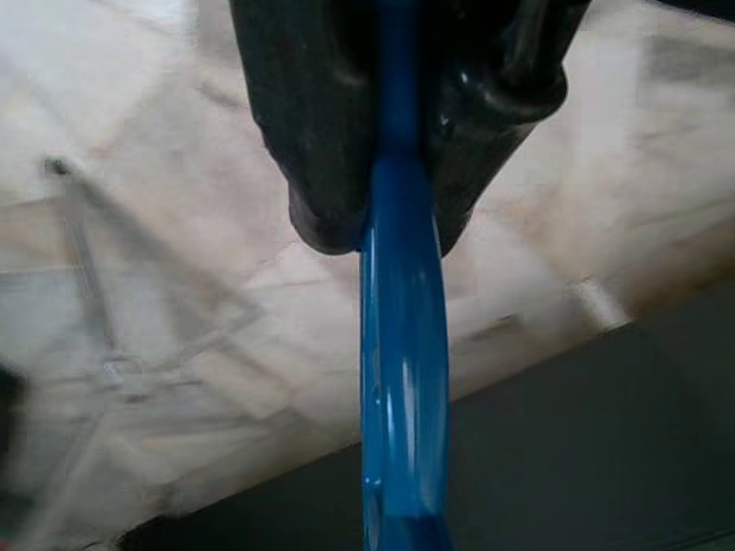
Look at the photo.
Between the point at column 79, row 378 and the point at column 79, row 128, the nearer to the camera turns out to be the point at column 79, row 128.
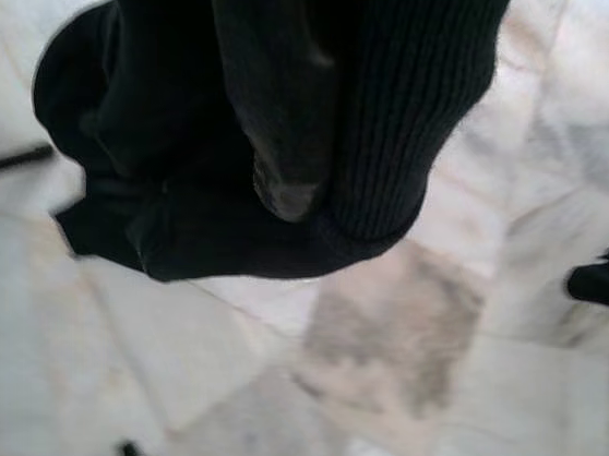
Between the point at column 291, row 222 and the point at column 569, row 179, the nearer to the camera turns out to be the point at column 291, row 222.
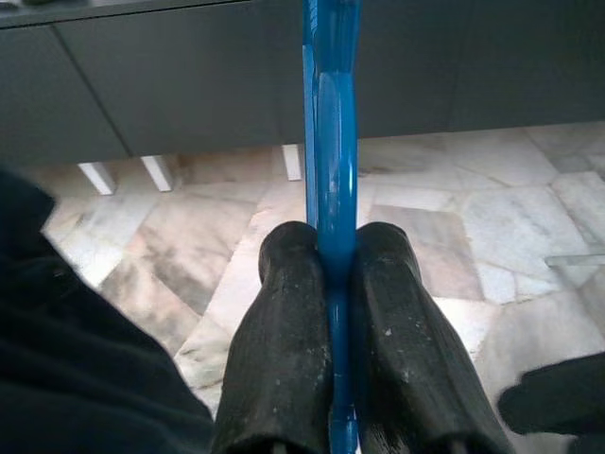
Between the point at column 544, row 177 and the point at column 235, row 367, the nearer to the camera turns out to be the point at column 235, row 367.
